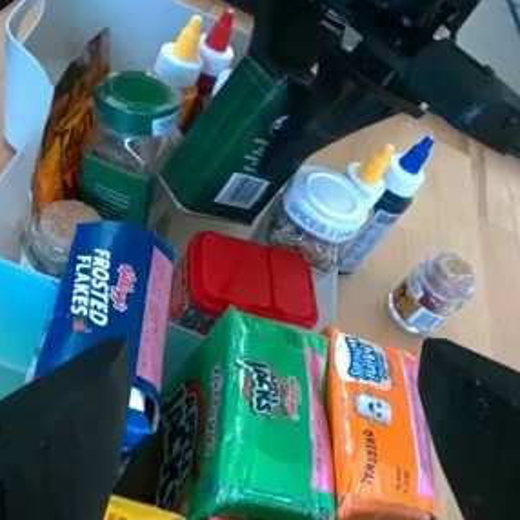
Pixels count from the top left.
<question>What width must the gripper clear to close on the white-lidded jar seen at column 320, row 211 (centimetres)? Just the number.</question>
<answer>4.1</answer>
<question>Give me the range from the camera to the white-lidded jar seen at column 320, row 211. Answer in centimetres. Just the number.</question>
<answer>30.2</answer>
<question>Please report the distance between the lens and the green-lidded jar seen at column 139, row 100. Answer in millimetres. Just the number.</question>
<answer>294</answer>
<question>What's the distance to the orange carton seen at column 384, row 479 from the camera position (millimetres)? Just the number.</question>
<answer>187</answer>
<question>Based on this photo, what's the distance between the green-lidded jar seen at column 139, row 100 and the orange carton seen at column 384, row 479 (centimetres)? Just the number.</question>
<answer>20.6</answer>
